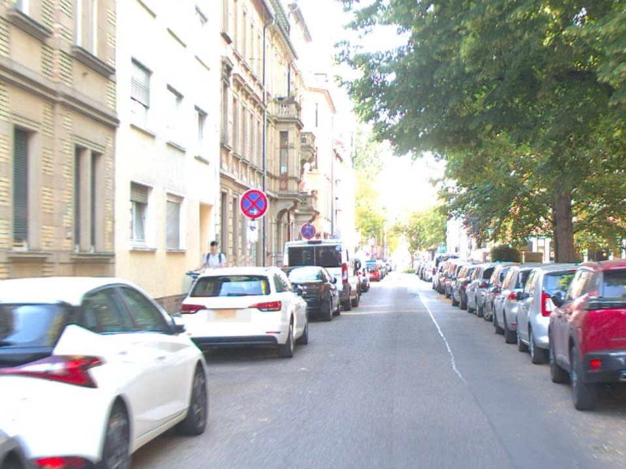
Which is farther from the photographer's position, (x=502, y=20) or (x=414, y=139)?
(x=414, y=139)

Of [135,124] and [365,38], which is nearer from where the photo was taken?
[135,124]

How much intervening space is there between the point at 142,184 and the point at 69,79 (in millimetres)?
5672

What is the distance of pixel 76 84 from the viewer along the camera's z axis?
20127 mm

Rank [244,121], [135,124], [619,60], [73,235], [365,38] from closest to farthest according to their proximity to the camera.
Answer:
[619,60] → [73,235] → [135,124] → [365,38] → [244,121]

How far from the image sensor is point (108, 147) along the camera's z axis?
73.1ft

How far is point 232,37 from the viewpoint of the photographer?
3805cm

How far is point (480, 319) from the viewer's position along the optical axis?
2818cm

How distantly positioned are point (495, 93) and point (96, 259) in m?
12.1

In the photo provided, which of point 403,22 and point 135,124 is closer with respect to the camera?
point 403,22

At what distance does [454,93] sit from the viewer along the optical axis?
27841 mm

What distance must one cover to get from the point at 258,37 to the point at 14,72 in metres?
29.3

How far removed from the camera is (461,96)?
2740cm

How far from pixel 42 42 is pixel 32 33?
1.81ft

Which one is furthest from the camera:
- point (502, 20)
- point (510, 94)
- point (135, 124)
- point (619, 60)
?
point (510, 94)

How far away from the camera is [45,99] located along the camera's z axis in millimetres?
18835

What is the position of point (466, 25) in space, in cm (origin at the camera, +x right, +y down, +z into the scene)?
(282, -367, 1926)

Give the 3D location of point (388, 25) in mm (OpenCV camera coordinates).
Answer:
(1469, -3859, 20479)

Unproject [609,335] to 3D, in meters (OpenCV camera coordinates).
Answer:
(3.06, 1.00, 10.63)

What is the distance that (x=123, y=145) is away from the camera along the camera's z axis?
927 inches

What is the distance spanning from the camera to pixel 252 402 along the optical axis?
11898mm

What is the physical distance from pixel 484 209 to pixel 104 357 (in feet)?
158

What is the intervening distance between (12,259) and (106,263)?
4860mm
